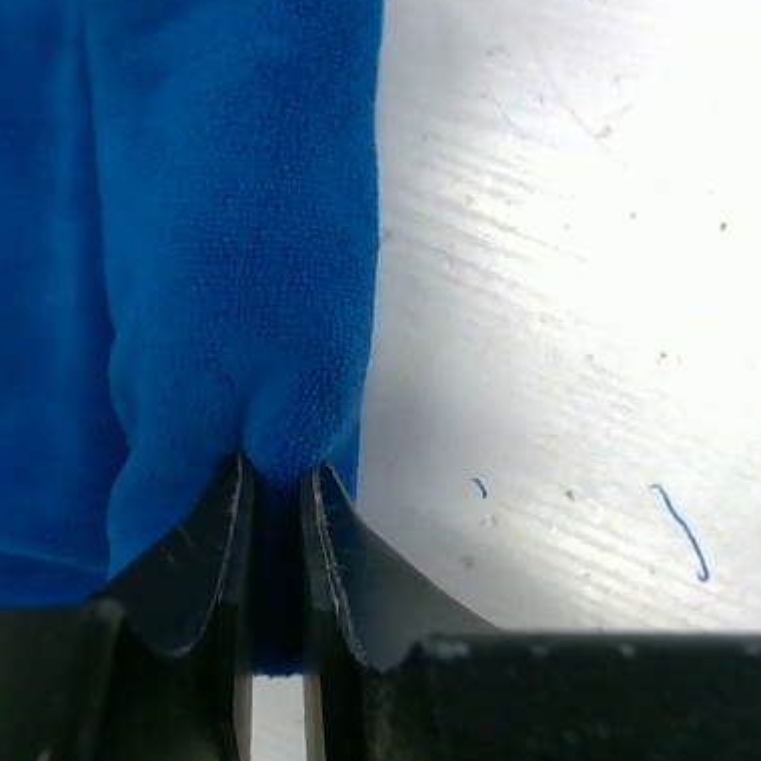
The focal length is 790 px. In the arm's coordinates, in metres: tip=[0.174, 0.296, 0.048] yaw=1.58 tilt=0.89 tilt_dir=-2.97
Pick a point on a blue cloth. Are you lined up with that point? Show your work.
Blue cloth: pixel (37, 161)
Spot straight below the gripper: (312, 459)
Error right in the image ≈ -0.065 m
Error up in the image ≈ 0.071 m
Image right, in the arm's axes = (cos(yaw), sin(yaw)) = (cos(1.58), sin(1.58)) = (-0.009, 1.000)
Image up, in the arm's axes = (-sin(yaw), cos(yaw)) = (-1.000, -0.009)
Move = error right × image right + error up × image up = -0.065 × (-0.009, 1.000) + 0.071 × (-1.000, -0.009) = (-0.070, -0.066) m
Target = tip + move = (0.174, 0.296) + (-0.070, -0.066) = (0.104, 0.230) m
Distance to move = √((-0.070)² + (-0.066)²) = 0.096 m
Lined up (within 0.02 m)? 0.096 ≥ 0.02, so no
